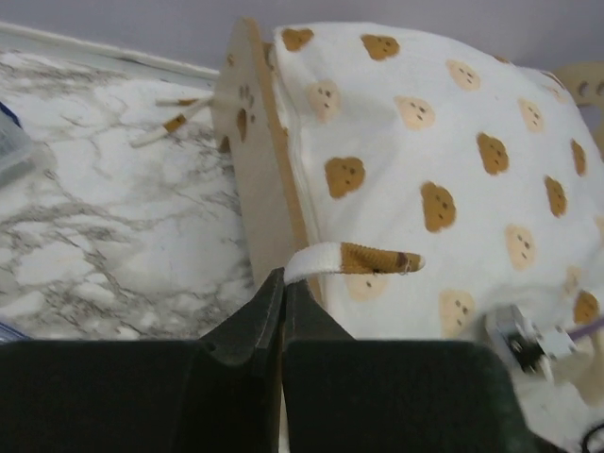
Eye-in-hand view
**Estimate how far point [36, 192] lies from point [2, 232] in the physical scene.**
My estimate is 4.7 cm.

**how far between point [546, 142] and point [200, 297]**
About 37.9 cm, straight-line.

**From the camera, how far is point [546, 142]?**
Depth: 36.1 cm.

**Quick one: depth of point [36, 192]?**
I'd estimate 35.2 cm.

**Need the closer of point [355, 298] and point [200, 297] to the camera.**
Point [355, 298], I think.

